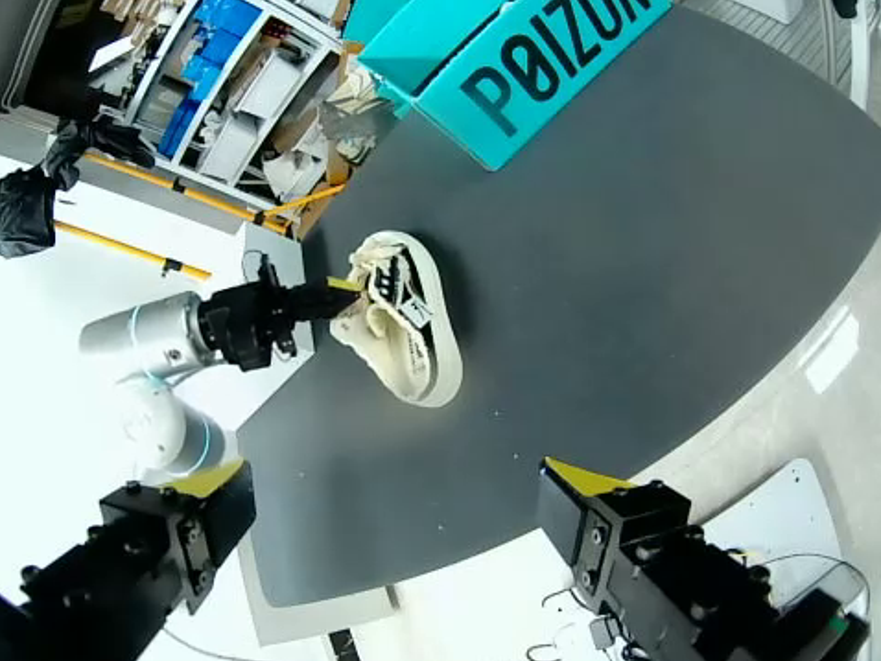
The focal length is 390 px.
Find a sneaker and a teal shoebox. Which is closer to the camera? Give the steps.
Sneaker: at (417, 371), depth ≈ 44.1 cm
Teal shoebox: at (515, 21), depth ≈ 30.3 cm
Depths: 30.3 < 44.1
Answer: teal shoebox
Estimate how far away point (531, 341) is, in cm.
37.8
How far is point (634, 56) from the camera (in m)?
0.33
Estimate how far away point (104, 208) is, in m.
1.69
